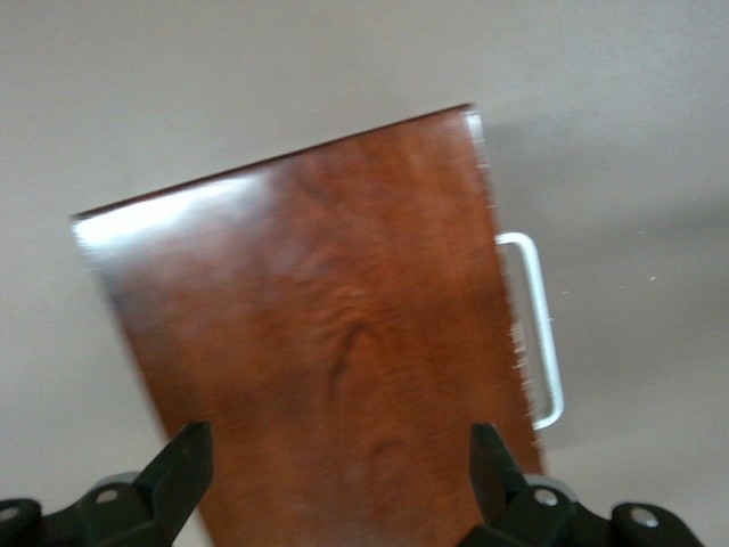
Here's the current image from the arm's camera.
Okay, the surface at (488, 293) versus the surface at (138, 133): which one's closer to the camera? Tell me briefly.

The surface at (488, 293) is closer.

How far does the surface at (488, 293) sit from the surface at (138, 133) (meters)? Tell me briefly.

That's roughly 0.405 meters.

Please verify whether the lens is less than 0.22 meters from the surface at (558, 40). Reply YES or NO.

NO.

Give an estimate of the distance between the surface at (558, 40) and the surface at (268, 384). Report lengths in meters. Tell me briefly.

Roughly 0.425 meters in a straight line.

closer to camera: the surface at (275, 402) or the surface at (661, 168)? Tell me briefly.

I'd say the surface at (275, 402).

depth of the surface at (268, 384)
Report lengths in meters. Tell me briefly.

It's roughly 0.299 meters from the lens.

